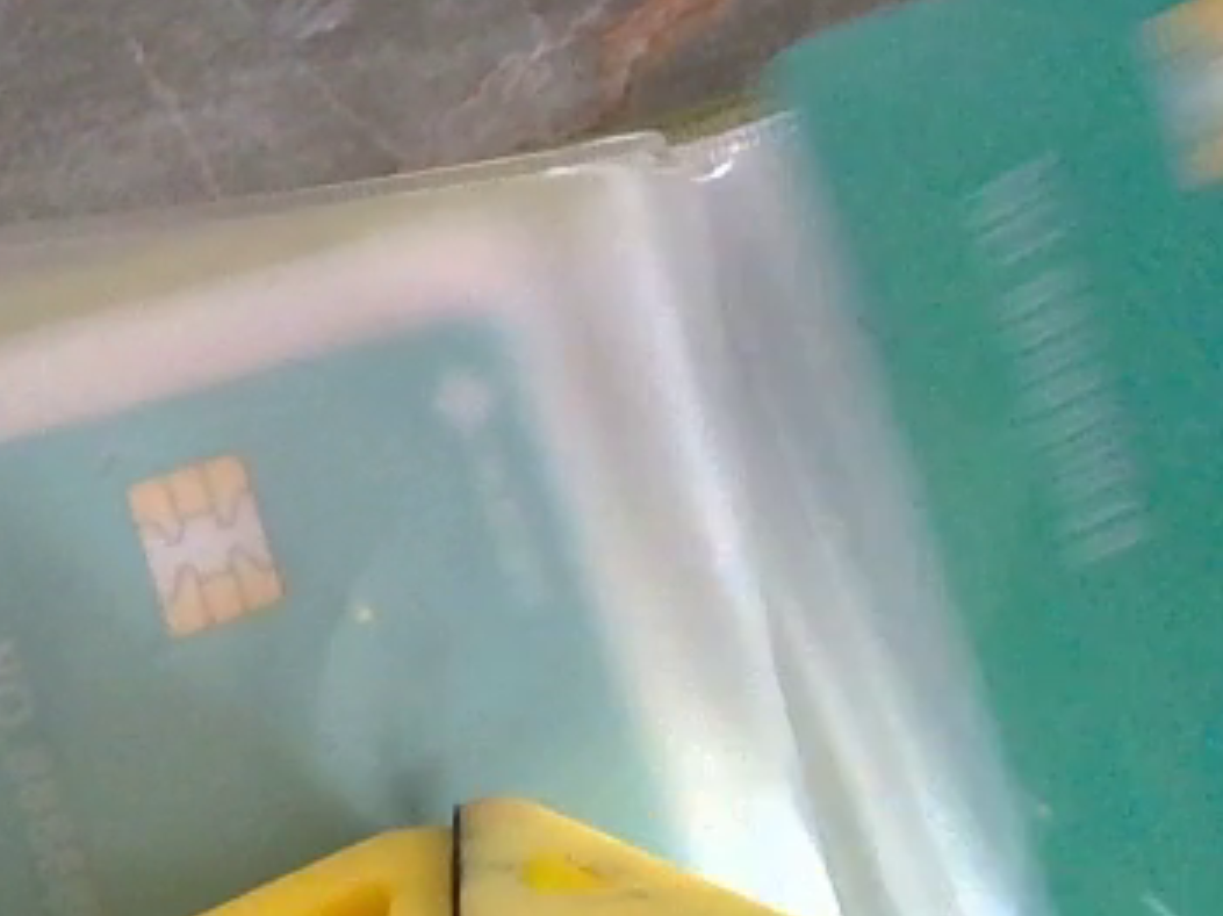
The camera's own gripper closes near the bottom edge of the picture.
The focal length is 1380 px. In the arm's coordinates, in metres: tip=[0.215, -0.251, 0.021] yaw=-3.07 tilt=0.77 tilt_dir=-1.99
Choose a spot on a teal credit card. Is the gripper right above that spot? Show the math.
Teal credit card: pixel (259, 618)
Where the gripper would land: (419, 862)
Offset right in the picture ≈ -0.015 m
Offset up in the picture ≈ 0.018 m
Picture right, in the arm's axes = (cos(yaw), sin(yaw)) = (cos(-3.07), sin(-3.07)) = (-0.997, -0.072)
Picture up, in the arm's axes = (-sin(yaw), cos(yaw)) = (0.072, -0.997)
Move = offset right · picture right + offset up · picture up = -0.015 · (-0.997, -0.072) + 0.018 · (0.072, -0.997) = (0.016, -0.017) m
New position = tip + move = (0.215, -0.251) + (0.016, -0.017) = (0.231, -0.268) m
Distance to move = √(0.016² + (-0.017)²) = 0.023 m
Lined up (within 0.02 m)? 0.023 ≥ 0.02, so no
